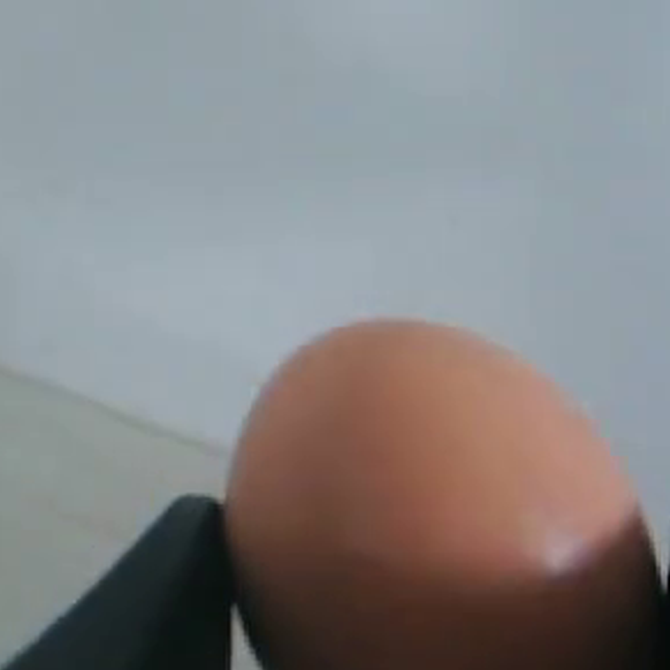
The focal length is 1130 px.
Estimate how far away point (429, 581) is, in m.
0.095
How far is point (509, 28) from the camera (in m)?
0.343
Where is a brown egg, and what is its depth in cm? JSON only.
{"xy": [450, 590], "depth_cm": 9.4}
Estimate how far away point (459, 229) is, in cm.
37.2
